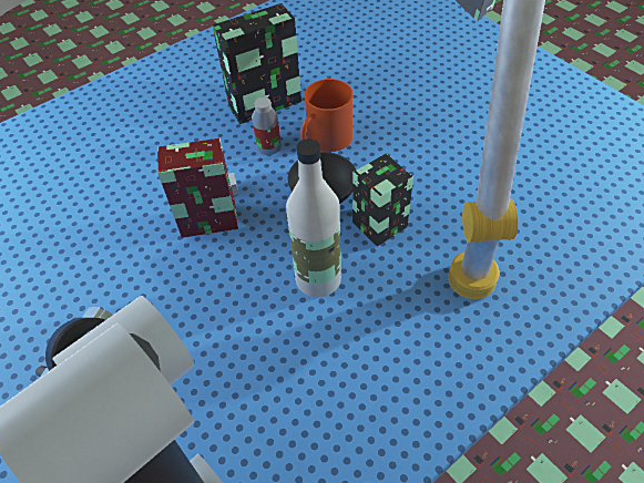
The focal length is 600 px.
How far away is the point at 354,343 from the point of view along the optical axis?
920 mm

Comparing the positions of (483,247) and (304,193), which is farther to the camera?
(483,247)

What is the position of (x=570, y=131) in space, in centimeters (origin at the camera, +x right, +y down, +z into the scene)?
(49.6, -22.0, 118.3)

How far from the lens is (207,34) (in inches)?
56.09

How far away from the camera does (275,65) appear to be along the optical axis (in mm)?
1164

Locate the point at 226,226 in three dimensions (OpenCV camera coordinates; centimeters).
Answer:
(-16.8, -2.6, 105.2)

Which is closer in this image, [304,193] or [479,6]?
[304,193]

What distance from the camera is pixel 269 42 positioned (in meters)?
1.119

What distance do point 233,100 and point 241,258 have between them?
0.357m

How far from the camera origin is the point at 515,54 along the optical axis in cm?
67.7

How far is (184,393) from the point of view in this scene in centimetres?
88.2

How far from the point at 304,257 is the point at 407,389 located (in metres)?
0.245

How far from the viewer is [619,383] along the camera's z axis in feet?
5.700

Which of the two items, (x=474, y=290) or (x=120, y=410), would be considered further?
(x=474, y=290)

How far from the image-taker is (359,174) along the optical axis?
95.4cm

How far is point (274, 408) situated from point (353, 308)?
20.1 centimetres

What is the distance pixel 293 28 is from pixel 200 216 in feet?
1.326
